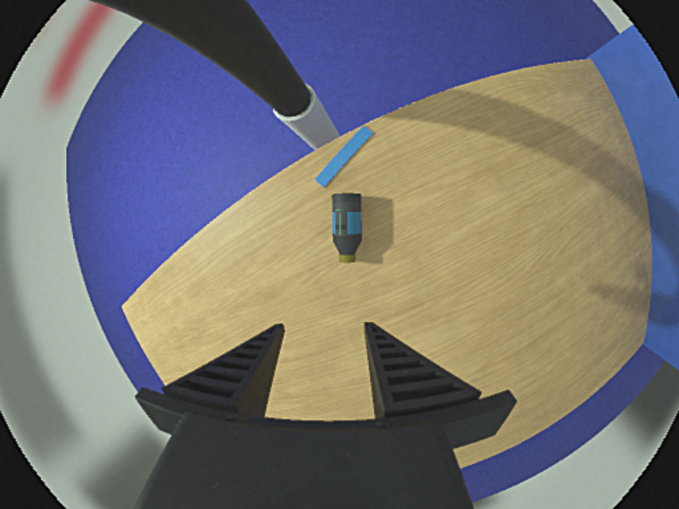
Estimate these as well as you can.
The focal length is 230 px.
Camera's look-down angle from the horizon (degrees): 76
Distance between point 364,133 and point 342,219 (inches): 7
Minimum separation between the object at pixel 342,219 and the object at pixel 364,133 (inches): 1
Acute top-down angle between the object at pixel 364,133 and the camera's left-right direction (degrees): 48
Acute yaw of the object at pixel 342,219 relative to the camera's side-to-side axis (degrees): 89
